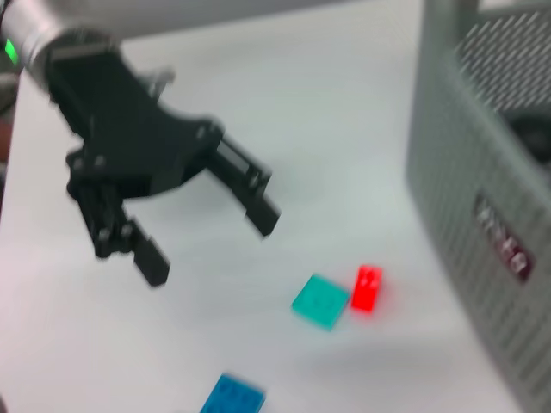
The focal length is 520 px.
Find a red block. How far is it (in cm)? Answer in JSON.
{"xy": [366, 290], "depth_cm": 35.5}
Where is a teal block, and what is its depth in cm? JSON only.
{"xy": [322, 300], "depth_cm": 35.8}
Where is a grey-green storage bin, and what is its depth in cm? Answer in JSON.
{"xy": [480, 191], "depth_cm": 28.4}
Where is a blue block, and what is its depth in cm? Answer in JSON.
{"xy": [232, 396], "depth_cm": 32.1}
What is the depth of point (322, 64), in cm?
56.0
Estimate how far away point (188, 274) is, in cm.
39.4
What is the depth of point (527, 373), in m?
0.29
